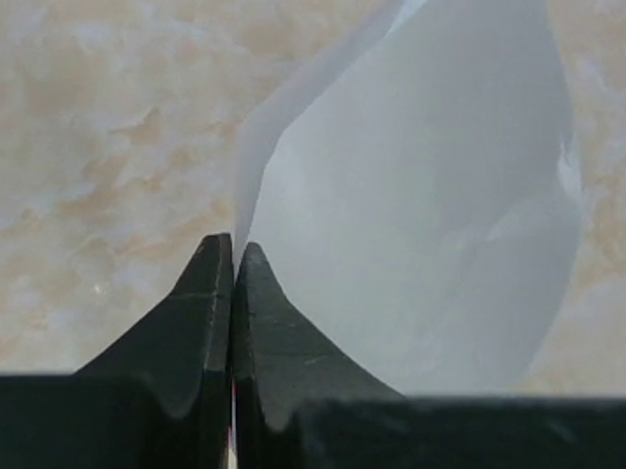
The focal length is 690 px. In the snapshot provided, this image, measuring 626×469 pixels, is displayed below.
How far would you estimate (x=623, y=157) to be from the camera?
0.406m

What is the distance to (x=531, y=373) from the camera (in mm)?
384

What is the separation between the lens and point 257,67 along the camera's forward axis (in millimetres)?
353

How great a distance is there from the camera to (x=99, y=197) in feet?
1.080

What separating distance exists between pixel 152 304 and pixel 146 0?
156 mm

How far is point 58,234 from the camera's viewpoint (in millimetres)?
323

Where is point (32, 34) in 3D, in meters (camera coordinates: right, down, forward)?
(-0.141, -0.100, 0.324)

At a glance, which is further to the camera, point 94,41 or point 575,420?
point 94,41

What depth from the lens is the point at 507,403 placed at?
1.40 inches

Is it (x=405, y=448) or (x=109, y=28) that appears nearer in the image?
(x=405, y=448)

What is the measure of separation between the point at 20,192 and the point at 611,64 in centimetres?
33.4

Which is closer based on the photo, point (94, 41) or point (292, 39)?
point (94, 41)

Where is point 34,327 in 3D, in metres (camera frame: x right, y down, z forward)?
(-0.133, 0.045, 0.319)

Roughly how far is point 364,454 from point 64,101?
32.8cm

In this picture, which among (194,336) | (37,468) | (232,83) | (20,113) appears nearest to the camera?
(37,468)

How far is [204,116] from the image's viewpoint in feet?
1.132

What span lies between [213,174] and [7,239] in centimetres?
10.5

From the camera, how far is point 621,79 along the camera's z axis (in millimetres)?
409

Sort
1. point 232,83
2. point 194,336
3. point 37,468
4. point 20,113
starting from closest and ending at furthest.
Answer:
point 37,468
point 194,336
point 20,113
point 232,83

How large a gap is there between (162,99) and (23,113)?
0.069 meters

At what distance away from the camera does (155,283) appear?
13.18 inches

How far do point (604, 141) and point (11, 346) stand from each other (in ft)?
1.098

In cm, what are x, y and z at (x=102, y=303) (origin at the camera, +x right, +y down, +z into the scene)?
(-10.2, 3.3, 32.8)
